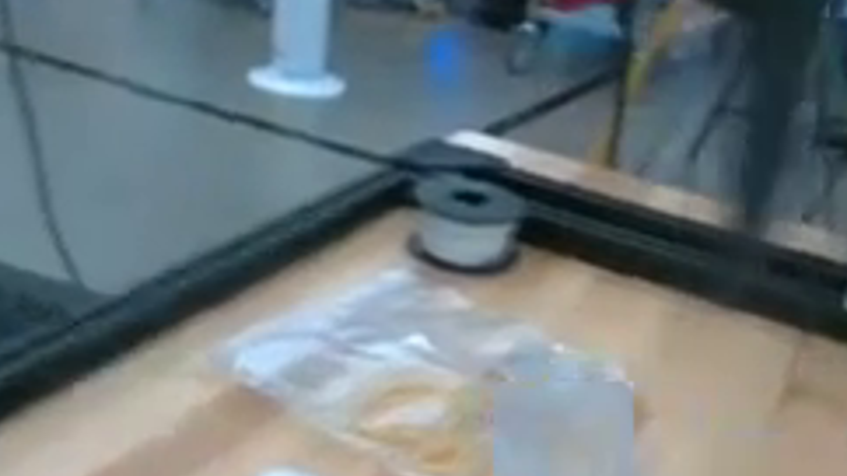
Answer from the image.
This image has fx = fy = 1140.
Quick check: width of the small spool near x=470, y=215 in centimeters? 5.4 cm
